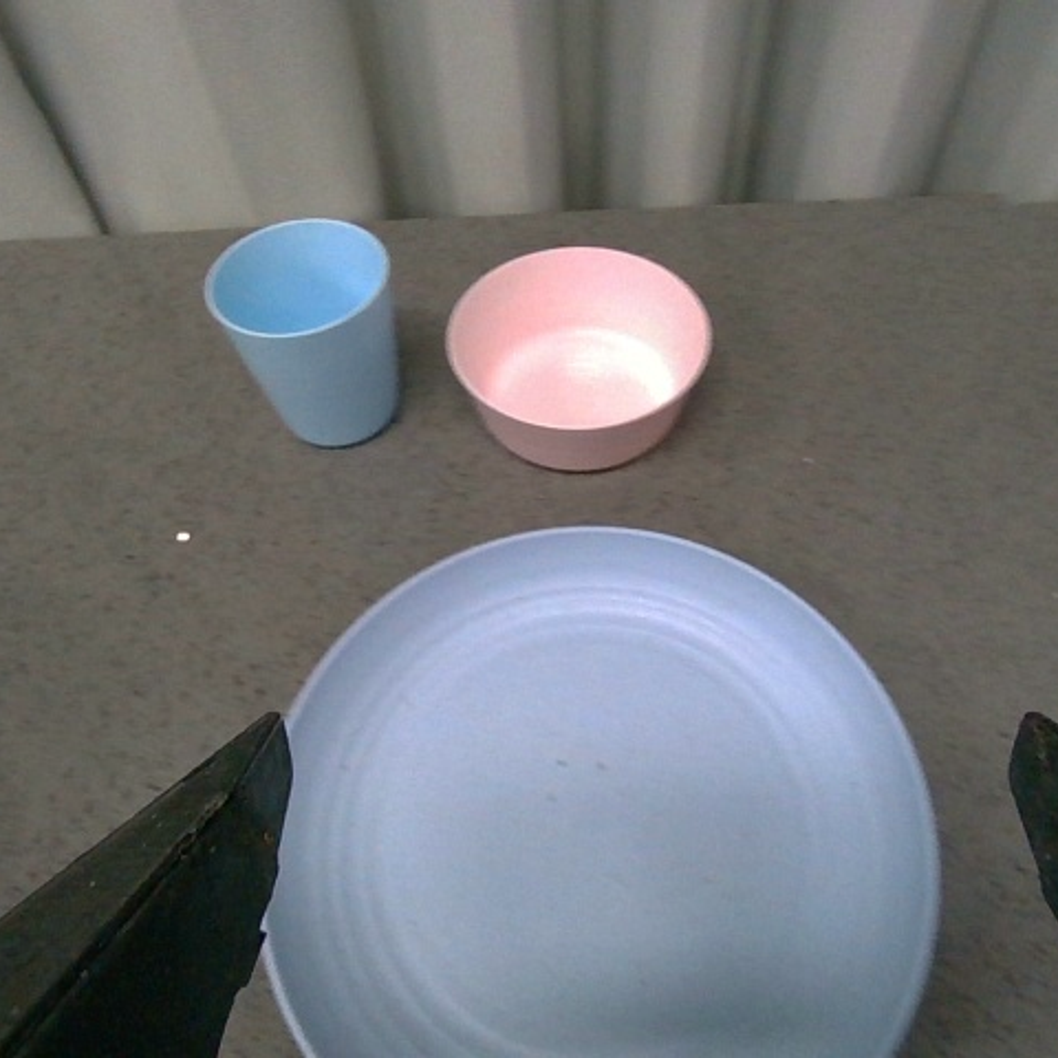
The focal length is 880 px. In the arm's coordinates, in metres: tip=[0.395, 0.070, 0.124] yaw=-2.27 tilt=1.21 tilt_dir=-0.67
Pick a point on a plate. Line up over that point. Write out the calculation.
Plate: pixel (609, 805)
Going straight down, the gripper lands at: (627, 1053)
Gap right in the image ≈ -0.003 m
Gap up in the image ≈ 0.076 m
Image right, in the arm's axes = (cos(yaw), sin(yaw)) = (cos(-2.27), sin(-2.27)) = (-0.644, -0.765)
Image up, in the arm's axes = (-sin(yaw), cos(yaw)) = (0.765, -0.644)
Move = gap right · image right + gap up · image up = -0.003 · (-0.644, -0.765) + 0.076 · (0.765, -0.644) = (0.060, -0.047) m
Target = tip + move = (0.395, 0.070) + (0.060, -0.047) = (0.455, 0.023) m
Distance to move = √(0.060² + (-0.047)²) = 0.076 m
Lined up before the move (within 0.02 m)? 0.076 ≥ 0.02, so no
